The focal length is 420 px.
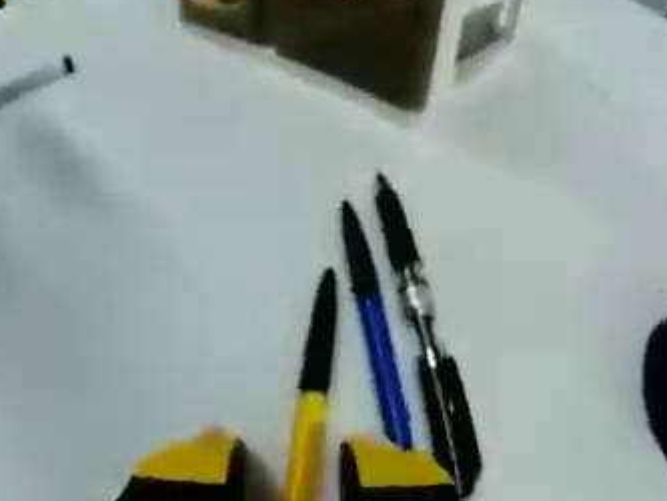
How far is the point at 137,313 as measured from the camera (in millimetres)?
150

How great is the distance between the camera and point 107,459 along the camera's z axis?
0.116 meters

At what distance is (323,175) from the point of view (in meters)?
0.200

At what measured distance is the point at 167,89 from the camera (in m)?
0.244

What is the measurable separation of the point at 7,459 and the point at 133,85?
23.8cm

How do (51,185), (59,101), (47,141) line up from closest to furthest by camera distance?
(51,185) < (47,141) < (59,101)

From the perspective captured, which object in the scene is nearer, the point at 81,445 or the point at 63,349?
the point at 81,445

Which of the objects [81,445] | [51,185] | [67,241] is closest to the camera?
[81,445]

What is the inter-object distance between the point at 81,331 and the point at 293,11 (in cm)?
20.4

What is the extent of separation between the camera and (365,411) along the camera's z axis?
134 mm

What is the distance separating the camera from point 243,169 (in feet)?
0.655

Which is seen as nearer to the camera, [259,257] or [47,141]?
[259,257]

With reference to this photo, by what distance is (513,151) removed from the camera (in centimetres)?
22.1

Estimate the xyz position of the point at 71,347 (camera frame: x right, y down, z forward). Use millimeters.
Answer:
(-100, 38, 138)

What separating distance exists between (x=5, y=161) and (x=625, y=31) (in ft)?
2.263

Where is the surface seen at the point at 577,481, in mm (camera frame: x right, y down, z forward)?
(90, 83, 118)

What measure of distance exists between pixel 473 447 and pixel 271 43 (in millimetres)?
251

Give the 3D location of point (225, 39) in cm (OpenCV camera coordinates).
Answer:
(-7.7, -15.5, 27.6)

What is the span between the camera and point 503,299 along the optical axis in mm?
163

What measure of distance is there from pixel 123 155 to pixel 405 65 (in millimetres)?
156

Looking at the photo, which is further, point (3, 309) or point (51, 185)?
point (51, 185)

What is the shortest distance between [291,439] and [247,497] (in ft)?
0.078

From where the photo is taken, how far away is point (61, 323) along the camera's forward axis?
0.144m
